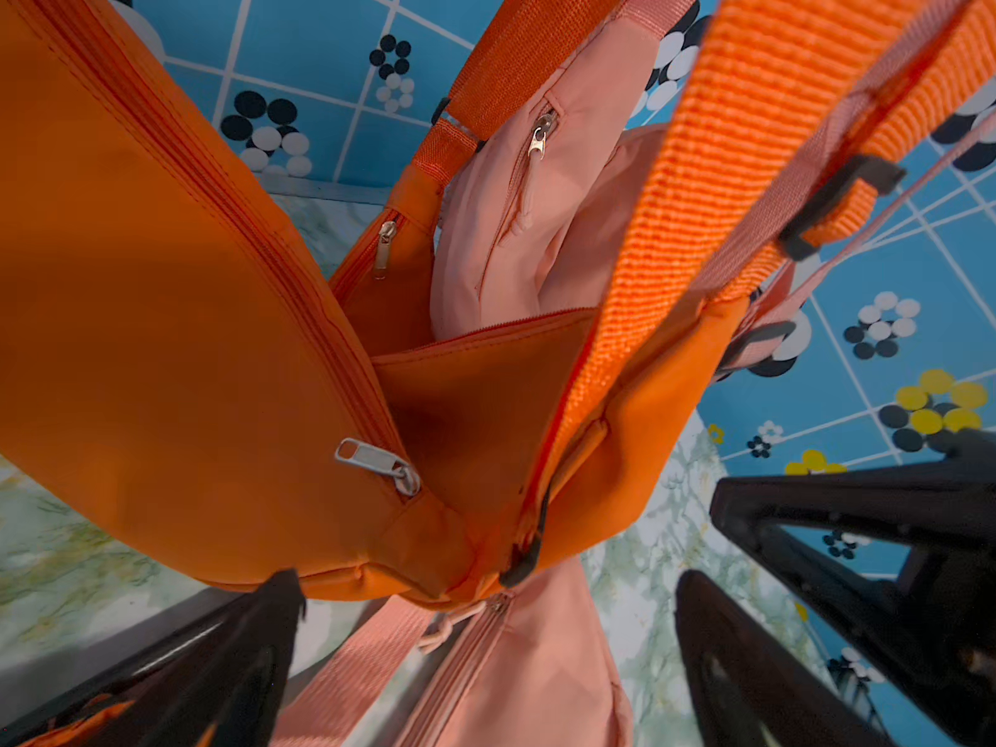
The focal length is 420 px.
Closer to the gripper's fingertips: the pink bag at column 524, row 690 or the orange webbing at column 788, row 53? the orange webbing
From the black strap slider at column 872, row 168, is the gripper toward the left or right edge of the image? left
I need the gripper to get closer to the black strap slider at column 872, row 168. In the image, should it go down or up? up
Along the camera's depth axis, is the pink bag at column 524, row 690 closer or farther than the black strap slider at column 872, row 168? farther
